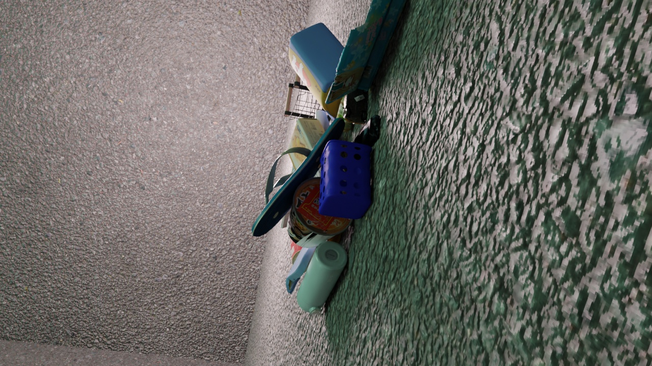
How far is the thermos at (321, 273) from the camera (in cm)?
96.5
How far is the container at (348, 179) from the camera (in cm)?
83.8
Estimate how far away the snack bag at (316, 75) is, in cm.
112.3
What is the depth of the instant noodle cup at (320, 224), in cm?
93.9
